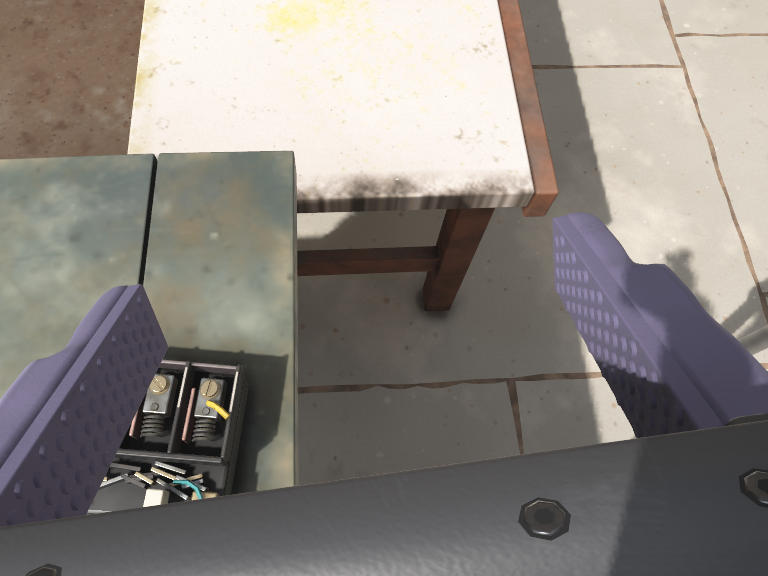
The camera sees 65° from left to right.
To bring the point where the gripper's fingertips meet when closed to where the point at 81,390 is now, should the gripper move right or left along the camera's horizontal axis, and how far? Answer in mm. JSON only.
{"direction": "left", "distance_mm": 50}

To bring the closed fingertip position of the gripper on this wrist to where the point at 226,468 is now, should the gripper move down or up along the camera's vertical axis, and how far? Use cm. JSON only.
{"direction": "down", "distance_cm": 9.0}

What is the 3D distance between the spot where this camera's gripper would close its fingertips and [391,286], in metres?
1.043

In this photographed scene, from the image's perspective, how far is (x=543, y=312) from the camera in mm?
1193

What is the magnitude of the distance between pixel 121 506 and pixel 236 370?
8.2 centimetres

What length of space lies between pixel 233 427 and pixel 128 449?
0.049m

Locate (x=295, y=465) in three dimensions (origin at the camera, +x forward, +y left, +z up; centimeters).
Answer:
(32.4, 4.7, -9.5)

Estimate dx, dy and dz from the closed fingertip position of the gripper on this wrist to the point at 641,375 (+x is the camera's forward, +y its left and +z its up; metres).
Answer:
(-0.055, -0.050, -0.015)

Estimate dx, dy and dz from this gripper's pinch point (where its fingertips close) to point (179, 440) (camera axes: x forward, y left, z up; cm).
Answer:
(14.6, 9.2, -7.6)

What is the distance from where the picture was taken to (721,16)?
1.549 metres

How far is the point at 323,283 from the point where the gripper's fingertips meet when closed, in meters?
1.042

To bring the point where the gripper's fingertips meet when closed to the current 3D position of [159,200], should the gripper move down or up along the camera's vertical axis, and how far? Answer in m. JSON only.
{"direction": "up", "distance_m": 0.054}

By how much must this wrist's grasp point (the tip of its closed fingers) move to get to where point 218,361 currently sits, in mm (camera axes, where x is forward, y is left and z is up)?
(188, 85, -42)

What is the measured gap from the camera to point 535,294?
120.8cm

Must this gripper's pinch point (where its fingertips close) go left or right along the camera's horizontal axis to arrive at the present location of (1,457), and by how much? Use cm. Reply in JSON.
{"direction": "left", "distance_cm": 5.4}

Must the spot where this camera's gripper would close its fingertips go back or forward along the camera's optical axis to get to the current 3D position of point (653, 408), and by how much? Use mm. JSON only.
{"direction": "back", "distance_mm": 57}

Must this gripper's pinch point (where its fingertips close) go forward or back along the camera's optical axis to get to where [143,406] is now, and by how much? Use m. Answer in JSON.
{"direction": "forward", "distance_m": 0.151}

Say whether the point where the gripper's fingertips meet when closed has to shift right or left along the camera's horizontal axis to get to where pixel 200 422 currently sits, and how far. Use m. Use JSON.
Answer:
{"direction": "left", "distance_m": 0.085}

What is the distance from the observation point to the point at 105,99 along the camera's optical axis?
1.329 m

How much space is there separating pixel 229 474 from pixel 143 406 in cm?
5.5
